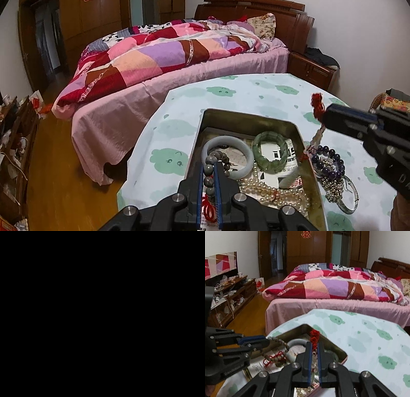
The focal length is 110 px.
Depth-wise, which is further back, point [262, 268] or point [355, 247]?
point [262, 268]
Point [262, 268] to point [277, 292], how far, in m? Leave out the unit.
2.80
In the actual world, point [269, 245] is how far from point [287, 237], in m? Leave out the unit.
1.04
Which one is farther, camera-wise: point [287, 237] or point [238, 323]?
point [287, 237]
Length of the straight line joining point [265, 244] and point [355, 247], in m? Leave out the unit.
2.98
